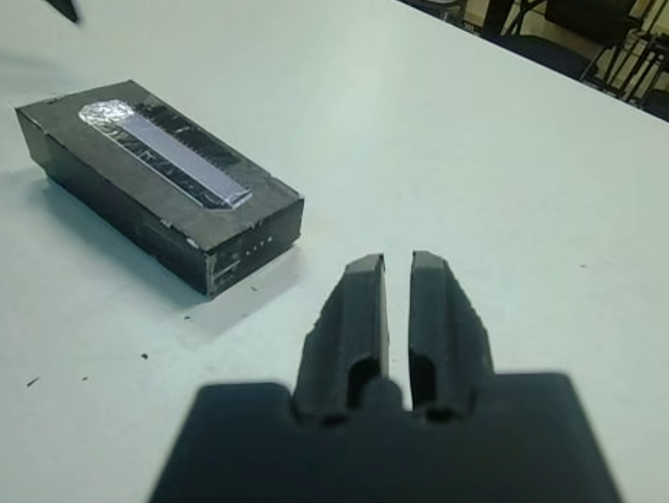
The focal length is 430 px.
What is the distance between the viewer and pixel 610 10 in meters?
2.087

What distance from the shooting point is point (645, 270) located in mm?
244

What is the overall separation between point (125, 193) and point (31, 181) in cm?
6.5

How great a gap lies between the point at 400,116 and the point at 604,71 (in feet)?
8.254

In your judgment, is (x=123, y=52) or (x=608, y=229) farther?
(x=123, y=52)

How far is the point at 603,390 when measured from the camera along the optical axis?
17.0 centimetres

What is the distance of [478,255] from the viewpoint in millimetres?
229

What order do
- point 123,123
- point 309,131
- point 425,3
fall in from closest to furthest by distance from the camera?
1. point 123,123
2. point 309,131
3. point 425,3

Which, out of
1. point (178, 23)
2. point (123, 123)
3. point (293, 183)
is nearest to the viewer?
point (123, 123)

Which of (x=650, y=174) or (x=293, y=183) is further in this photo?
(x=650, y=174)

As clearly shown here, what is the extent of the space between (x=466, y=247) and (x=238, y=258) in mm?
123

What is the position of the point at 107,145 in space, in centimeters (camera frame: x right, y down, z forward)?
(-9.6, -4.5, 20.2)

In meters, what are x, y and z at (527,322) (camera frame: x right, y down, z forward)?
(0.093, 0.034, 0.195)

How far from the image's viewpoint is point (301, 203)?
20.3 cm

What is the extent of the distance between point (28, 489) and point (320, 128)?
25.0 centimetres

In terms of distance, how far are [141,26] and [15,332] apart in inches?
12.63

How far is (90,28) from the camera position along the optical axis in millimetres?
369

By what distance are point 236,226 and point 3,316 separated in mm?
82

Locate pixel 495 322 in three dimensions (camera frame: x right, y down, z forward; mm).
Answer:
(75, 33, 192)

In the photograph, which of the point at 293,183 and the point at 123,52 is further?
the point at 123,52

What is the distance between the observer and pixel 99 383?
0.145 metres

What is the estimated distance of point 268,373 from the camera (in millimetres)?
156

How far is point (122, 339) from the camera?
0.159 m
